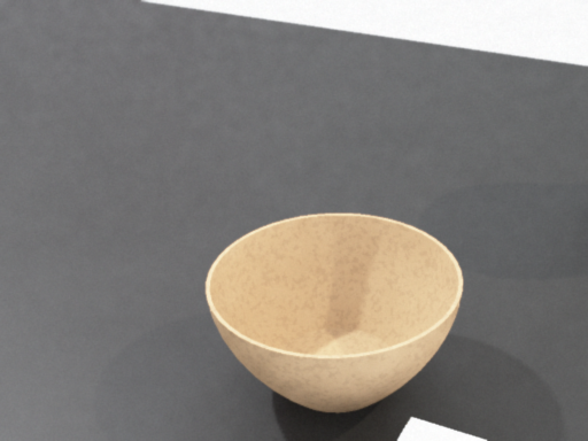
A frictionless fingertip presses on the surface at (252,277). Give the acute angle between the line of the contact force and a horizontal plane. approx. 23 degrees
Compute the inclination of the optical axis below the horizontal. approx. 30 degrees
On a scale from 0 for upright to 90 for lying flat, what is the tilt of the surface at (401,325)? approx. 37 degrees
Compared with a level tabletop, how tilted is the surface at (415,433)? approx. 0 degrees
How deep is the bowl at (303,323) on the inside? approx. 36 millimeters
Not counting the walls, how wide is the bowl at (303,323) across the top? approx. 79 millimeters
